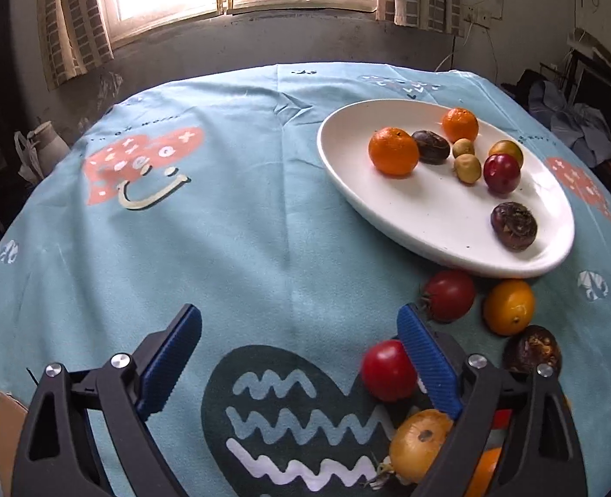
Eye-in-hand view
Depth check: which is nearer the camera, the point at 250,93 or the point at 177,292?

That's the point at 177,292.

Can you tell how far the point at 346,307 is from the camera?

About 14.9 centimetres from the camera.

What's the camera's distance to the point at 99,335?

The point at 99,335 sits about 12.5 centimetres away.

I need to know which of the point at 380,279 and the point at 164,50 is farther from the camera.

The point at 164,50, by depth.

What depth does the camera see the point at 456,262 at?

It's 12.9 centimetres away.

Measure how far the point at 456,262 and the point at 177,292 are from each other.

About 16.3 centimetres apart.

